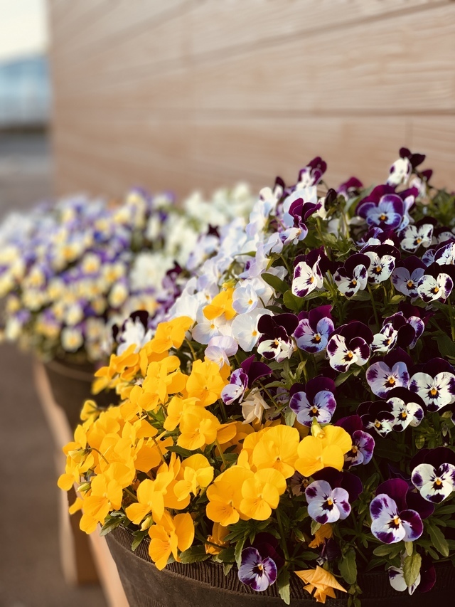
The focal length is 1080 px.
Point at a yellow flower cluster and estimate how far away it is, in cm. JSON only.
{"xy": [182, 428], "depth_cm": 69.9}
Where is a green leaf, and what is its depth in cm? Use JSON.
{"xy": [348, 566], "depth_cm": 66.5}
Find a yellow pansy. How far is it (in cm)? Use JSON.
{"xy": [227, 495], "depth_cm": 67.0}
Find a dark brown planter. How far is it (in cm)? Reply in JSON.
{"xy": [73, 388], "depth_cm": 140.4}
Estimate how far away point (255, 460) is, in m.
0.677
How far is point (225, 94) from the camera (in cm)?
183.2
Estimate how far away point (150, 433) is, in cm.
72.7
